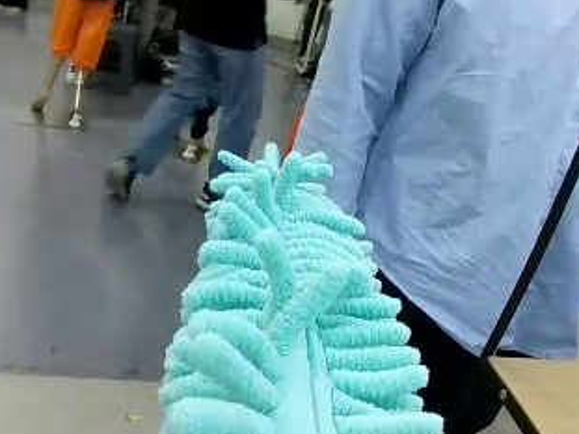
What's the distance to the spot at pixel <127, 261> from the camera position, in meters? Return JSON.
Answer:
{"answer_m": 2.40}
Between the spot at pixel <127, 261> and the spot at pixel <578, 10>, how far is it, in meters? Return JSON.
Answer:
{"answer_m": 2.00}
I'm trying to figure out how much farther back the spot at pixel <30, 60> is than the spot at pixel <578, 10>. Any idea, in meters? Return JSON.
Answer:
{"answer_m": 3.59}
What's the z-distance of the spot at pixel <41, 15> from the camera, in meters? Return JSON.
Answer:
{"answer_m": 5.40}
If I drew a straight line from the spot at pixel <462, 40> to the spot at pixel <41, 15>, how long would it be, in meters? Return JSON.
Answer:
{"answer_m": 5.51}
